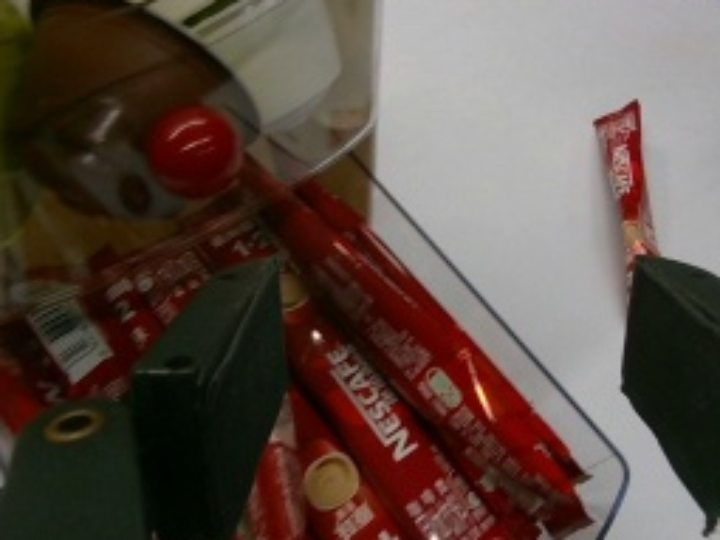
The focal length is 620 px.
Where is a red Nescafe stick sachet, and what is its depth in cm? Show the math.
Pixel: (436, 371)
Opposite edges: (387, 375), (437, 325)
Size in pixels = sqrt((437 - 387)^2 + (375 - 325)^2) = 71 px
Real size ≈ 2.1 cm
Depth = focal length * real size / size in pixels = 620 * 2.1 / 71 = 18.3 cm
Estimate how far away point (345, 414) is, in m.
0.18
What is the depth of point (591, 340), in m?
0.26
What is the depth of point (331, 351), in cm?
18.6
